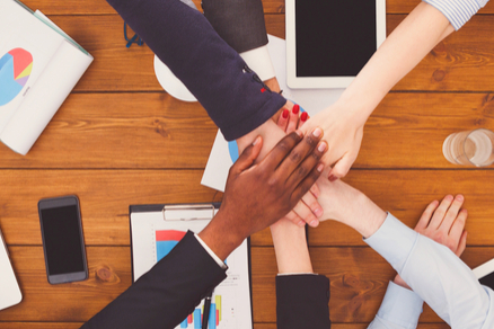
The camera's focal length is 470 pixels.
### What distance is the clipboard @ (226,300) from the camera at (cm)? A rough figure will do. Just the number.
86

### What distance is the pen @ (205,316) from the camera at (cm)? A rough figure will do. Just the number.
85

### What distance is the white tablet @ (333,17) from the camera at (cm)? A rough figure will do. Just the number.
82

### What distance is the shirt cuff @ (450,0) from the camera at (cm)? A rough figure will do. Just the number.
74

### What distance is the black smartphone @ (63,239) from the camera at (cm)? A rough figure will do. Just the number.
87

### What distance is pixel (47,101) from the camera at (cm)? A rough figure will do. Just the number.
84

